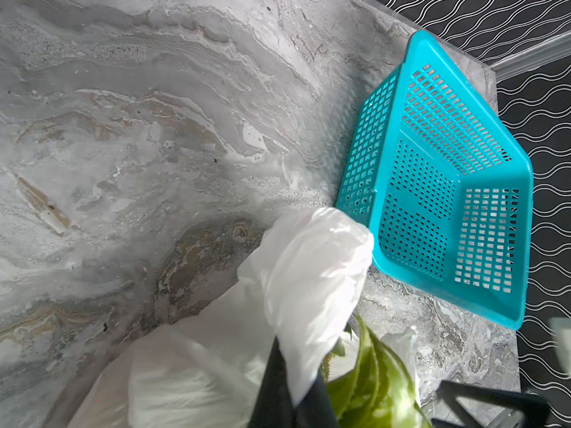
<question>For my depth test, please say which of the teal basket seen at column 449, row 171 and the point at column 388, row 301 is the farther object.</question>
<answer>the teal basket seen at column 449, row 171</answer>
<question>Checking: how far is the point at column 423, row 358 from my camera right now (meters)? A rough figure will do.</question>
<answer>0.44 m</answer>
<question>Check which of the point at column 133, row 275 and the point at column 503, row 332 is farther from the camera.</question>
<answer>the point at column 503, row 332</answer>
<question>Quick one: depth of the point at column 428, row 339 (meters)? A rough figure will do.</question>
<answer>0.44 m</answer>
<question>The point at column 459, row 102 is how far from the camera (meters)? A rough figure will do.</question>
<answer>0.35 m</answer>
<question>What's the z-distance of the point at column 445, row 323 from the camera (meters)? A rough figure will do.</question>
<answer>0.47 m</answer>
